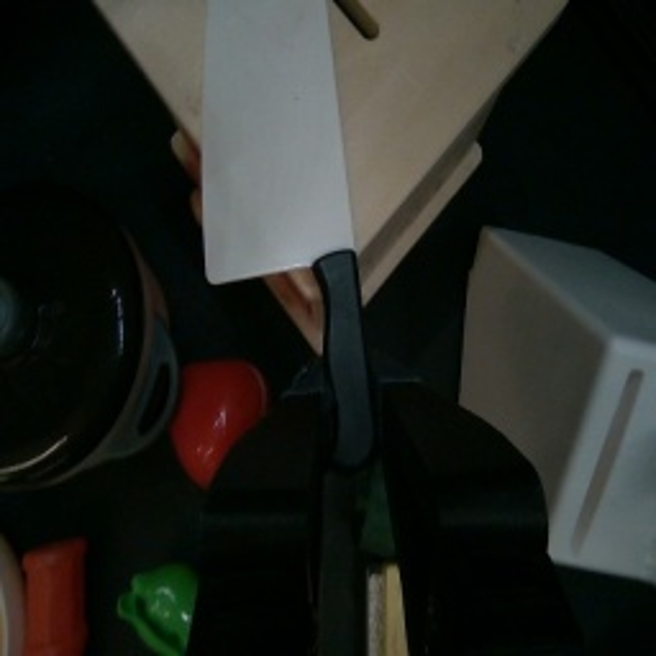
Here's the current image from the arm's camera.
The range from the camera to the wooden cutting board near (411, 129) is 16 cm.
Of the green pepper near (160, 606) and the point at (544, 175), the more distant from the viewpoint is the point at (544, 175).
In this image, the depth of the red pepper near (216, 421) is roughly 20 cm.
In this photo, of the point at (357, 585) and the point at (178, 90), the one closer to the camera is the point at (178, 90).
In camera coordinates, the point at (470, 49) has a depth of 17 cm.
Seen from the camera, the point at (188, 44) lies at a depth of 15 cm.
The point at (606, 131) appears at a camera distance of 28 cm.
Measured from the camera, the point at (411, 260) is 27 cm away.
